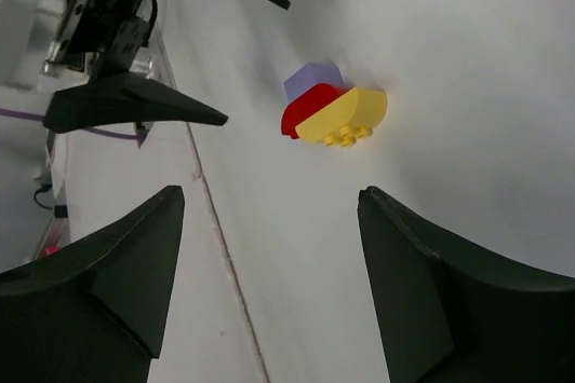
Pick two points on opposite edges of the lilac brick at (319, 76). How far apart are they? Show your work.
True size ≈ 4.3 cm
Edge pixels: (285, 87), (339, 70)
Apparent size = √((339 − 285)² + (87 − 70)²) = 57 px
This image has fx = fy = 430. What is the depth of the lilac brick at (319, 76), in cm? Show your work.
Depth = focal length × true size / apparent size = 430 × 4.3 / 57 = 32.4 cm
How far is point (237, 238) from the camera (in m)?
0.42
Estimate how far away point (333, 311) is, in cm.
31.7
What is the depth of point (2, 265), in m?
1.73
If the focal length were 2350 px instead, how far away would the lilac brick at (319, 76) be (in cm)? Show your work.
Depth = focal length × true size / apparent size = 2350 × 4.3 / 57 = 177.3 cm
